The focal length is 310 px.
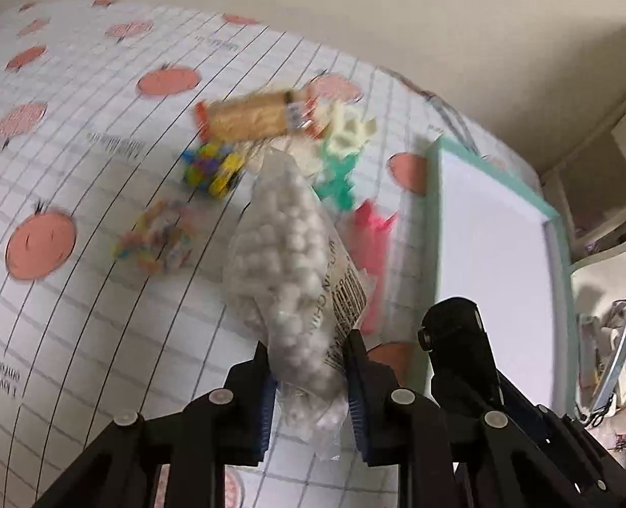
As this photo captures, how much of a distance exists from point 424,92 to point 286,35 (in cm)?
21.6

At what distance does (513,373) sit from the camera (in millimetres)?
244

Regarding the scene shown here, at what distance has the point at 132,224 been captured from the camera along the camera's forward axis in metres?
0.196

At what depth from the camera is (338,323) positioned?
0.110m

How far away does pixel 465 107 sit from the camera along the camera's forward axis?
1.531 ft

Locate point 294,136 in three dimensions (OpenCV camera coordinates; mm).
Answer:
(-14, -91, 230)

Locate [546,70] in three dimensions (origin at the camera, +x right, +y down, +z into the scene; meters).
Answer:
(0.391, -0.308, 0.342)

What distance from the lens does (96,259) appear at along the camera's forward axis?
17.8cm

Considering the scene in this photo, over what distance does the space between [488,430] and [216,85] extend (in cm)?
33.8

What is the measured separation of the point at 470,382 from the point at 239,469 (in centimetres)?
14.5

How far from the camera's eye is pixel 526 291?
0.954 feet

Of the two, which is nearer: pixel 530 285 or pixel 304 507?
pixel 304 507

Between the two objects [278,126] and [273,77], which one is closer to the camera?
[278,126]

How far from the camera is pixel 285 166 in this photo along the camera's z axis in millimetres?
111

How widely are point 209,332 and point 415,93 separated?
40.3 cm

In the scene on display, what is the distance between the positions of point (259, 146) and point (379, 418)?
0.206 meters

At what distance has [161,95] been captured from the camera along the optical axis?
250 millimetres

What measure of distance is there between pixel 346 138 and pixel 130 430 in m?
0.266

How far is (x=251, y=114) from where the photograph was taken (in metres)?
0.215

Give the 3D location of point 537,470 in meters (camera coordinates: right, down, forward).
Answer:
(0.052, 0.050, 0.044)

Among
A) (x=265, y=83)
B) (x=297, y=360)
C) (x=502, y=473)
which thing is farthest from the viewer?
(x=265, y=83)

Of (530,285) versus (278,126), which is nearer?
(278,126)

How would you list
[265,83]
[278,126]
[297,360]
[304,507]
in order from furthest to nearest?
[265,83] → [278,126] → [304,507] → [297,360]
